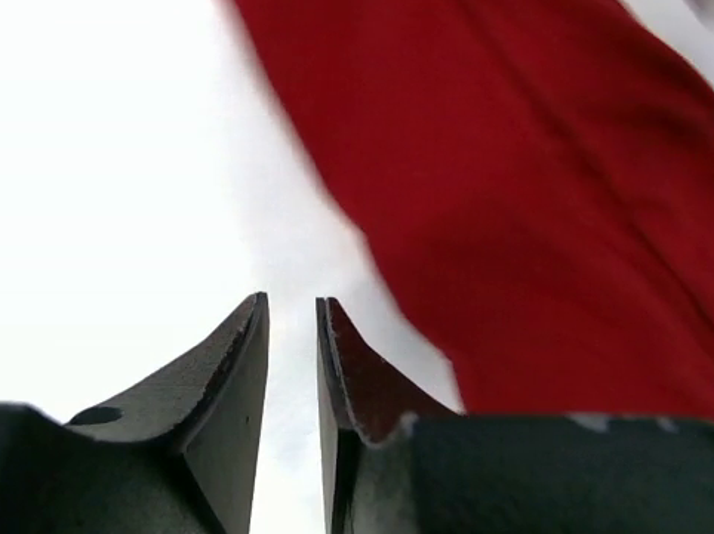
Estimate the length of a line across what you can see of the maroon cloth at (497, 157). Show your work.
Actual span: about 21.1 cm
Endpoints: (366, 238), (671, 50)
Span in pixels = sqrt((671 - 366)^2 + (238 - 50)^2) = 358 px
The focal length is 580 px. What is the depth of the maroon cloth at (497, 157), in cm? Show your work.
Depth = focal length * actual span / span in pixels = 580 * 21.1 / 358 = 34.2 cm
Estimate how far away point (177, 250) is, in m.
0.32
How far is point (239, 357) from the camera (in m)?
0.10
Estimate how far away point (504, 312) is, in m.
0.33
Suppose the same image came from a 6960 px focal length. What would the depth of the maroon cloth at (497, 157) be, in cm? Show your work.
Depth = focal length * actual span / span in pixels = 6960 * 21.1 / 358 = 410.2 cm
